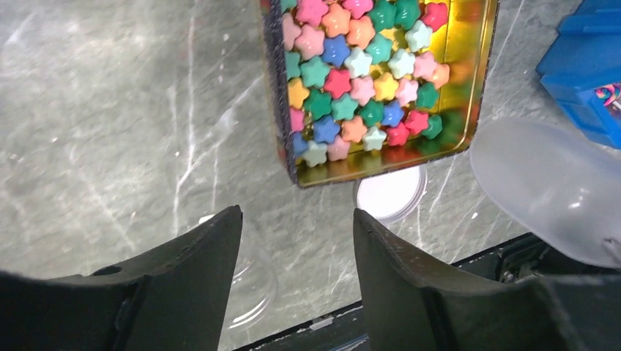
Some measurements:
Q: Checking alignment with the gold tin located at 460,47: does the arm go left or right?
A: right
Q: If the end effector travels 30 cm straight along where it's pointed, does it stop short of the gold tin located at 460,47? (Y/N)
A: N
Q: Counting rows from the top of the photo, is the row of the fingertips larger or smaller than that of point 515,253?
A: smaller
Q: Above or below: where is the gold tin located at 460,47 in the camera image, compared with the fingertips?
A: above
